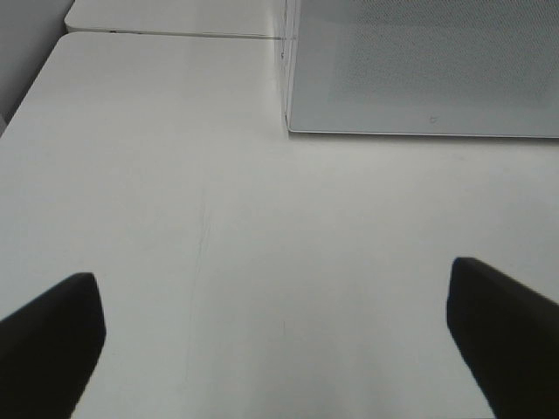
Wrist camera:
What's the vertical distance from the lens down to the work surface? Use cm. Around 35.6 centimetres.
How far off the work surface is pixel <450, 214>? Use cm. Around 0.0 centimetres.
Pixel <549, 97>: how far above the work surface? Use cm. Around 7.2 centimetres.
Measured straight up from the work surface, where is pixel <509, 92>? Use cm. Around 7.7 centimetres.
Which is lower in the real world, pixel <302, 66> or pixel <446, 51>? Pixel <302, 66>.
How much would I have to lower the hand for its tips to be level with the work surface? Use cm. Around 24.5 centimetres.
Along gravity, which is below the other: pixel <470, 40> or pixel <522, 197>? Pixel <522, 197>.
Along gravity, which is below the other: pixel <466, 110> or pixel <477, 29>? Pixel <466, 110>.
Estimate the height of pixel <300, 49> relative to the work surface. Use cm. Around 12.2 centimetres.
